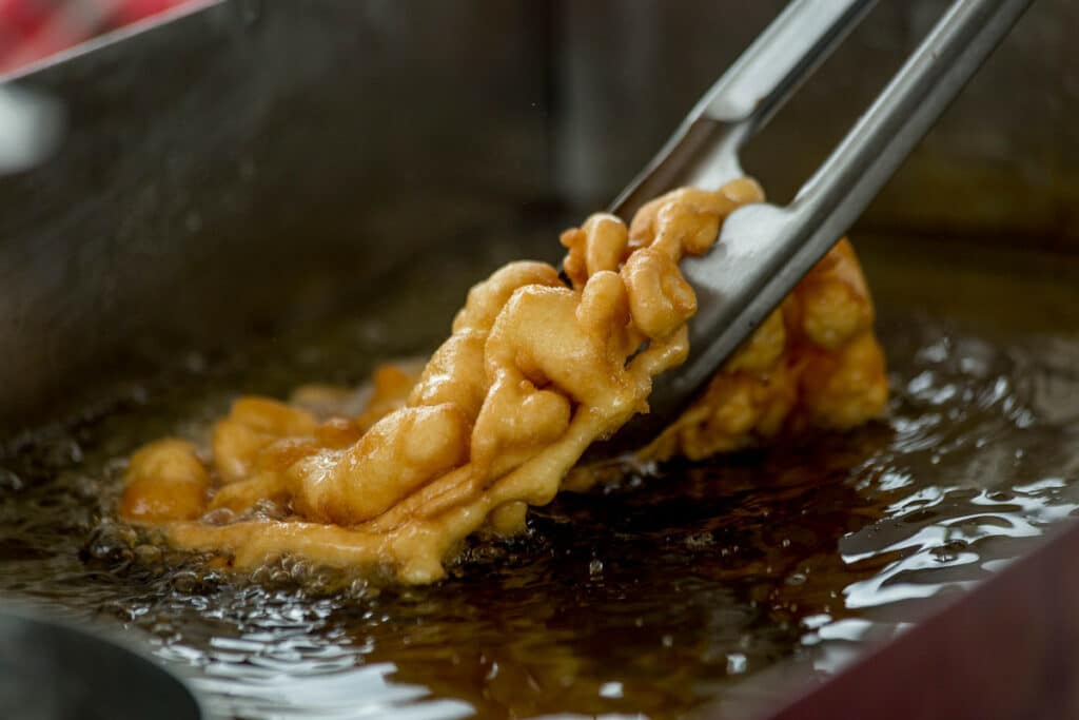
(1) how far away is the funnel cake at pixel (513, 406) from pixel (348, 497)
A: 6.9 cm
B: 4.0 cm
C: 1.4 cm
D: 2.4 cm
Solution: B
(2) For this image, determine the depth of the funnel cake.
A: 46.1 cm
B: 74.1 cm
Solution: A
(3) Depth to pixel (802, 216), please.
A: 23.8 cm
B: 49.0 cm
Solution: B
